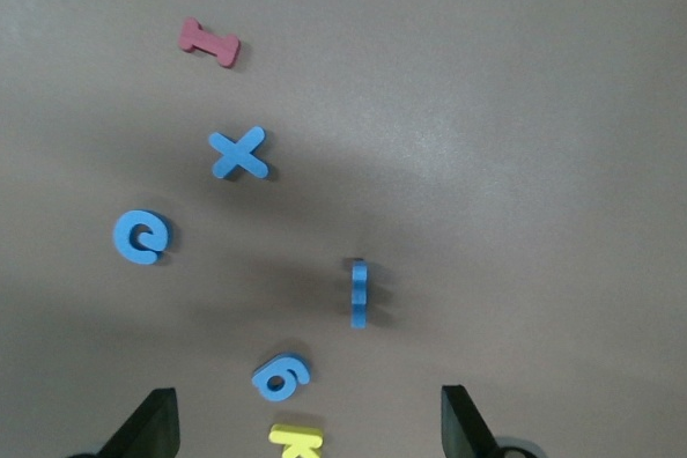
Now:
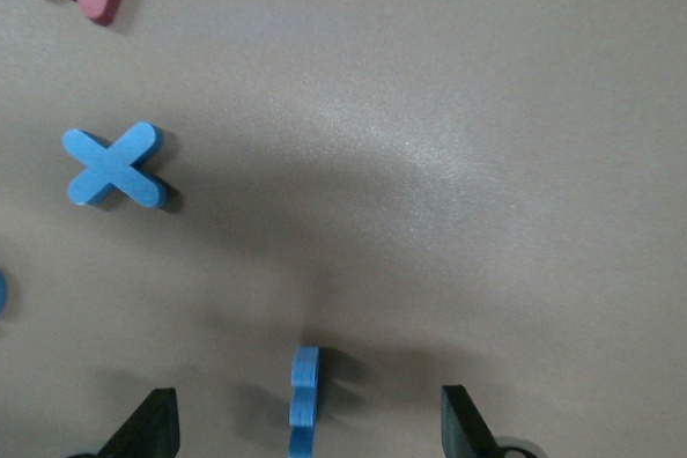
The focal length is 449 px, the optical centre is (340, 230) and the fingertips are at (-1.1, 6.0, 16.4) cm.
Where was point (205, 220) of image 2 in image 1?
[294, 185]
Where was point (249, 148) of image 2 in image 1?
[319, 140]
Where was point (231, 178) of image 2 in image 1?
[309, 159]
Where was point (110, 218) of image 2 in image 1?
[237, 186]
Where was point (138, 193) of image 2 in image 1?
[254, 169]
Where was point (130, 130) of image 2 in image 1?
[248, 131]
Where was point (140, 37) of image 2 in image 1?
[251, 74]
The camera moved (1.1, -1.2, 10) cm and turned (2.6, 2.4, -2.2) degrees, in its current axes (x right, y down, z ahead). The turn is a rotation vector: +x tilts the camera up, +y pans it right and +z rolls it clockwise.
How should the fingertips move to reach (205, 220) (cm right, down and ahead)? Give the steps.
Match in image 1: (294, 185)
Lens distortion: small
With the camera's turn undone = (294, 185) rotated by (-2.6, -2.4, 2.2) degrees = (276, 203)
Disparity in x = 276 − 205 = 71 px
Pixels from centre = 276 − 340 = -64 px
Depth = (focal length × move right − pixels from centre × move ahead) / disparity = (449 × 1.1 − (-64) × 10) / 71 = (493.9 − (-640)) / 71 = 1133.9 / 71 = 16.0 cm
Right of the camera = (x − centre x) × depth / focal length = (205 − 340) × 16.0 / 449 = -4.8 cm
Down from the camera = (y − centre y) × depth / focal length = (220 − 230) × 16.0 / 449 = -0.4 cm
Offset = (right, down, depth) − fingertips = (-4.8, -0.4, 16.0) − (-1.1, 6.0, 16.4) = (-3.7, -6.4, -0.4) cm
Would closing now pinch that exact spot? no
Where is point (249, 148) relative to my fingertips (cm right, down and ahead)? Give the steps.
Match in image 1: (319, 140)
Lens distortion: small
With the camera's turn undone = (319, 140) rotated by (-2.6, -2.4, 2.2) degrees = (303, 160)
Disparity in x = 303 − 249 = 54 px
Pixels from centre = 303 − 340 = -37 px
Depth = (focal length × move right − pixels from centre × move ahead) / disparity = (449 × 1.1 − (-37) × 10) / 54 = (493.9 − (-370)) / 54 = 863.9 / 54 = 16.0 cm
Right of the camera = (x − centre x) × depth / focal length = (249 − 340) × 16.0 / 449 = -3.2 cm
Down from the camera = (y − centre y) × depth / focal length = (148 − 230) × 16.0 / 449 = -2.9 cm
Offset = (right, down, depth) − fingertips = (-3.2, -2.9, 16.0) − (-1.1, 6.0, 16.4) = (-2.1, -8.9, -0.4) cm
Would closing now pinch that exact spot? no
